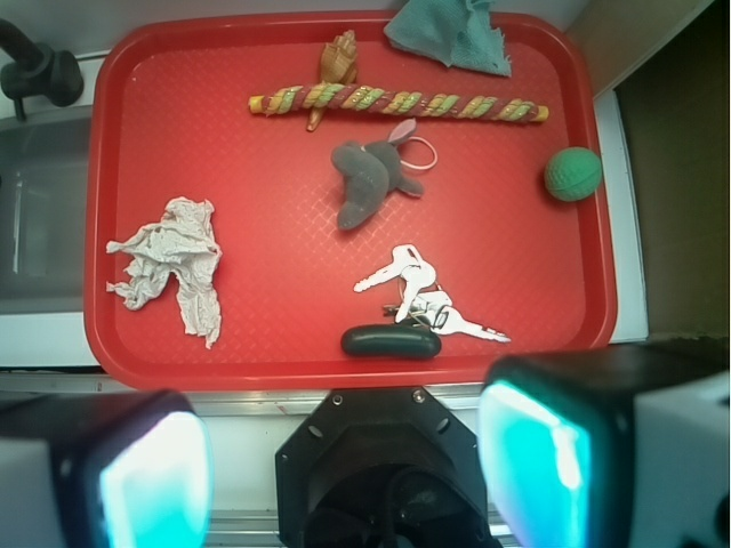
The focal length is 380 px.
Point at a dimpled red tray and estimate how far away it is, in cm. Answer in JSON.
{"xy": [227, 343], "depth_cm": 29.7}
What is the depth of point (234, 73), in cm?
31.7
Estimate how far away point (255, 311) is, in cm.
30.0
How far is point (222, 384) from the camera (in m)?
0.28
